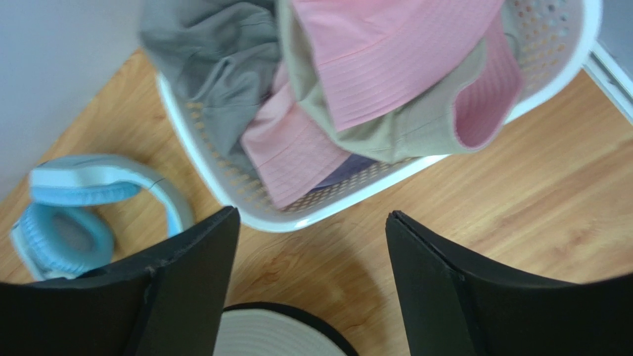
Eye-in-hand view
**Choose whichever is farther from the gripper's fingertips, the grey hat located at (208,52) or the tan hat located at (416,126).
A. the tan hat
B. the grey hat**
B

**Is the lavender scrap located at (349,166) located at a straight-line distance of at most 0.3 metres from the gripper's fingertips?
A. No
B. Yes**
B

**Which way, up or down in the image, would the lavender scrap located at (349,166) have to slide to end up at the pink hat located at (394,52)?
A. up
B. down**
A

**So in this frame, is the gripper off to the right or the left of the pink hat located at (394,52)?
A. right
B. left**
B

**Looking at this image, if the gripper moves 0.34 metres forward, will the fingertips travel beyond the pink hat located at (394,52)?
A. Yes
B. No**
A

